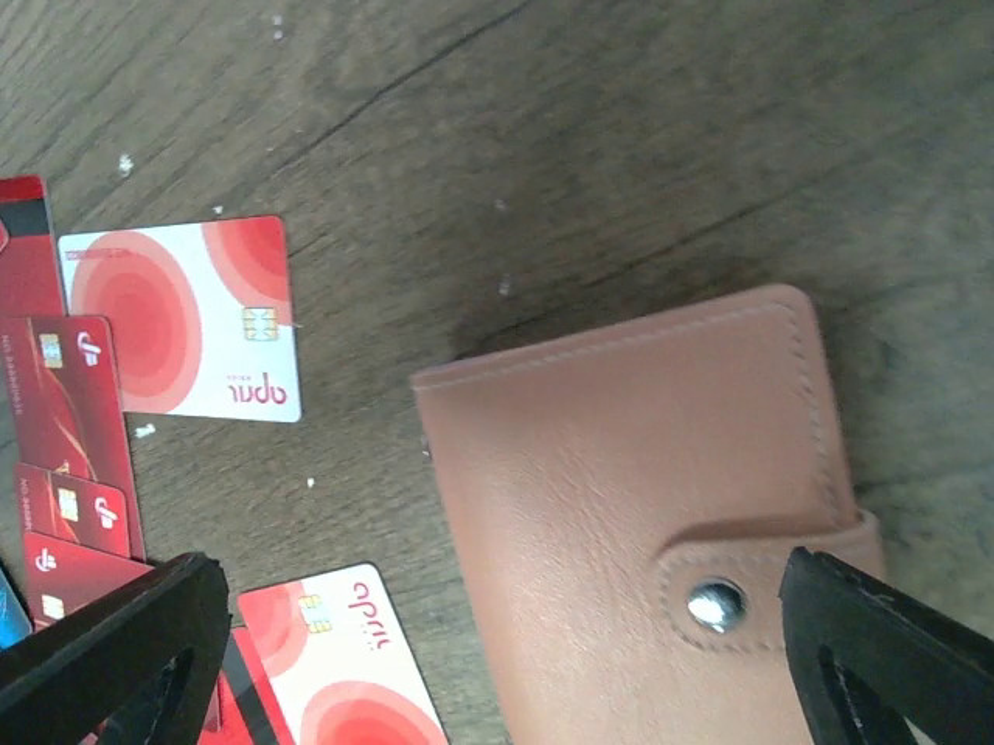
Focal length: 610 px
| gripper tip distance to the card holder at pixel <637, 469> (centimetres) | 3.6 |
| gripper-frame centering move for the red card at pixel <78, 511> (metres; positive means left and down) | +0.142, +0.055 |
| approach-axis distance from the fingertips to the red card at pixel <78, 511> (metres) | 0.088 |
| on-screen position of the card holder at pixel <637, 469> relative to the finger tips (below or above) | above |
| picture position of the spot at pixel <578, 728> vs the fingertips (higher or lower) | lower |
